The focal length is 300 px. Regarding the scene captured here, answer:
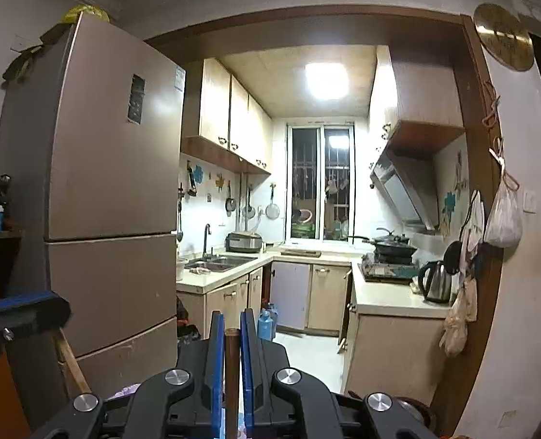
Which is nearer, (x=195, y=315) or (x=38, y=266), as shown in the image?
(x=38, y=266)

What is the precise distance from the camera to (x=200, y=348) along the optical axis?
0.095 metres

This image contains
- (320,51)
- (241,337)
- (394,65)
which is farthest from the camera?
(320,51)

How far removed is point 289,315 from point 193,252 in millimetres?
1166

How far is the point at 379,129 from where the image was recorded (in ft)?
6.566

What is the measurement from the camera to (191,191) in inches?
95.28

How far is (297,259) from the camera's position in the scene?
2.873 m

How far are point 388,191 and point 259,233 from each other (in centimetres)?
154.2

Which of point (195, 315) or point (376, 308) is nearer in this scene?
point (376, 308)

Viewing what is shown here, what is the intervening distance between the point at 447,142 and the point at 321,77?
1.203 metres

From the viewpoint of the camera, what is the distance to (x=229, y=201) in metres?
3.141

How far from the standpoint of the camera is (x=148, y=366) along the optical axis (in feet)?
3.069

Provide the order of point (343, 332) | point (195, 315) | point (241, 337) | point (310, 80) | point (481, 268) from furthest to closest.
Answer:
point (343, 332)
point (310, 80)
point (195, 315)
point (481, 268)
point (241, 337)

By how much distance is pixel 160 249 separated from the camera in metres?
1.028

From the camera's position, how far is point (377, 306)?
1.291 metres

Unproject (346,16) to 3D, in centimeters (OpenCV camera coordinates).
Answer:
(36.7, -89.8, 106.9)

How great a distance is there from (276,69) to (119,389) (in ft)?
7.556

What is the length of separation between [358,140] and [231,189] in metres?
1.542

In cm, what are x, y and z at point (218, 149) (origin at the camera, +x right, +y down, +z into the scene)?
(-37.4, -52.0, 215.2)

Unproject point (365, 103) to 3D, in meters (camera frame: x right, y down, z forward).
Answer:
(0.969, -1.155, 2.705)

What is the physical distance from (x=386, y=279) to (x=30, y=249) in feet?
6.224

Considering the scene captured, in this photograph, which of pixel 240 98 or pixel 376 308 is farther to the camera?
pixel 240 98

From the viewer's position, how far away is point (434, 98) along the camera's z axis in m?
1.225
